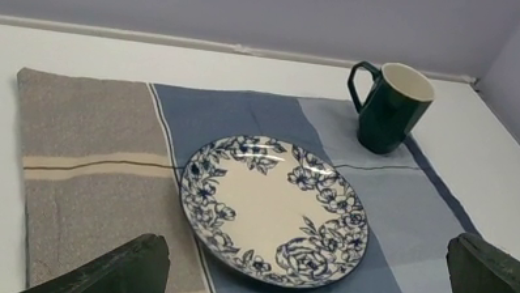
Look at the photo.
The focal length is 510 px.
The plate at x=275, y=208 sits 42.8 cm from the gripper's fingertips.
